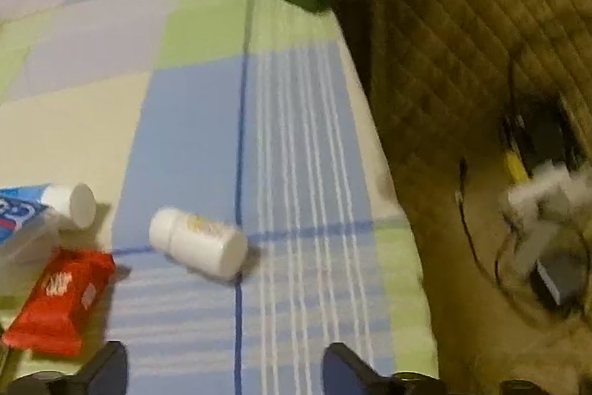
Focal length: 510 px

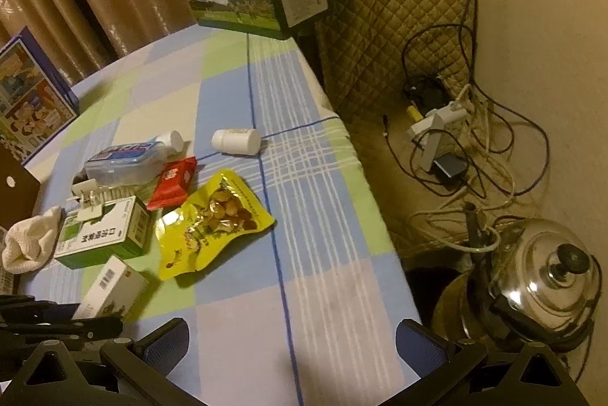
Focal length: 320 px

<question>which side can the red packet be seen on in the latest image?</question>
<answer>left</answer>
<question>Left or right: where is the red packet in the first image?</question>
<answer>left</answer>
